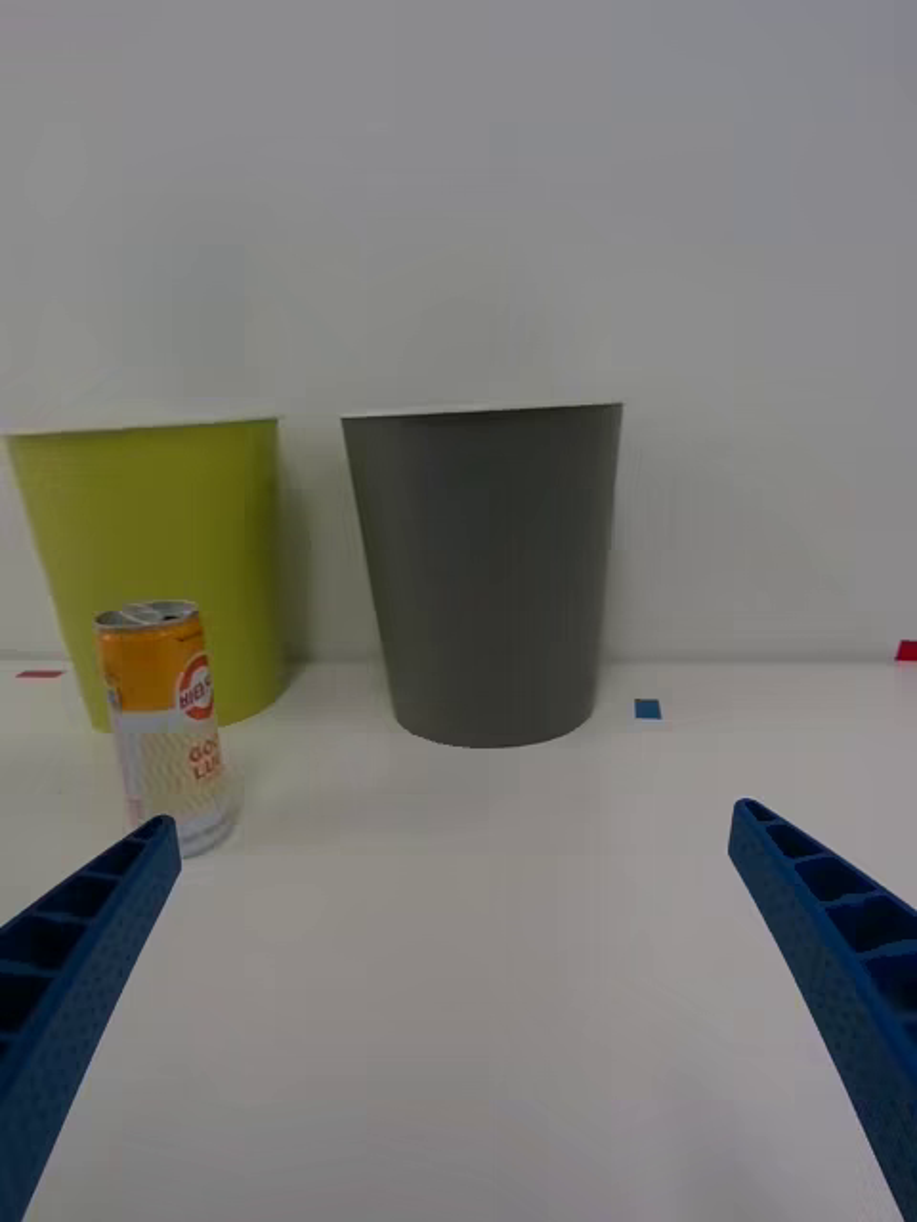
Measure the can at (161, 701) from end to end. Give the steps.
Actual span ≈ 13.8 cm
Opposite edges: (143, 603), (190, 854)
Span in the image = sqrt((190 - 143)^2 + (854 - 603)^2) = 255 px
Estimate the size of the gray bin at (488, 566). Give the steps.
Actual span ≈ 22.6 cm
Opposite edges: (482, 410), (499, 746)
Span in the image = sqrt((499 - 482)^2 + (746 - 410)^2) = 336 px
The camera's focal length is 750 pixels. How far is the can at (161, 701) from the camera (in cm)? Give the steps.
Depth = focal length * actual span / span in the image = 750 * 13.8 / 255 = 40.6 cm
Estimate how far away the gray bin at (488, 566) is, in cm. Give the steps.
Depth = focal length * actual span / span in the image = 750 * 22.6 / 336 = 50.4 cm
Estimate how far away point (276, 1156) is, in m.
0.24
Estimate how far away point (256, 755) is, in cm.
52.7
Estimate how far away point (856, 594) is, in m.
0.63
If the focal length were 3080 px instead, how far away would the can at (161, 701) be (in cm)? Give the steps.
Depth = focal length * actual span / span in the image = 3080 * 13.8 / 255 = 166.7 cm
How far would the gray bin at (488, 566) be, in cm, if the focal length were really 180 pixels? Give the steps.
Depth = focal length * actual span / span in the image = 180 * 22.6 / 336 = 12.1 cm
